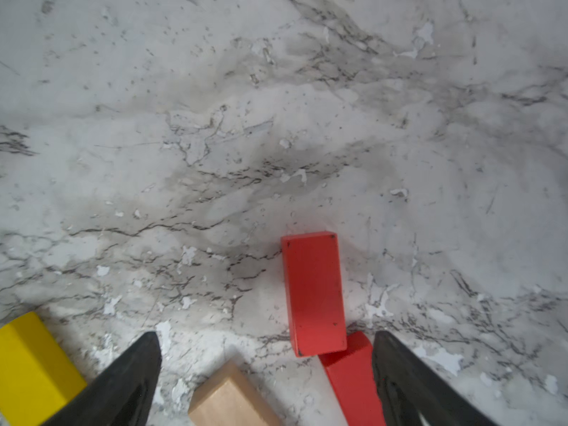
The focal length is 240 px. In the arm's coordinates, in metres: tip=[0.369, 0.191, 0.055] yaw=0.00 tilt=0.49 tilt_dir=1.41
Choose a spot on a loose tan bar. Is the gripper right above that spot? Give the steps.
Loose tan bar: at (231, 398)
Going straight down, the gripper lands at: (254, 304)
Offset right in the image ≈ -0.012 m
Offset up in the image ≈ -0.041 m
Image right, in the arm's axes = (cos(yaw), sin(yaw)) = (cos(0.00), sin(0.00)) = (1.000, 0.000)
Image up, in the arm's axes = (-sin(yaw), cos(yaw)) = (0.000, 1.000)
Move = offset right * image right + offset up * image up = -0.012 * (1.000, 0.000) + (-0.041) * (0.000, 1.000) = (-0.012, -0.041) m
Goal = tip + move = (0.369, 0.191) + (-0.012, -0.041) = (0.357, 0.150) m
Length of the move = sqrt((-0.012)^2 + (-0.041)^2) = 0.043 m
Lined up (within 0.02 m)? 0.043 >= 0.02, so no
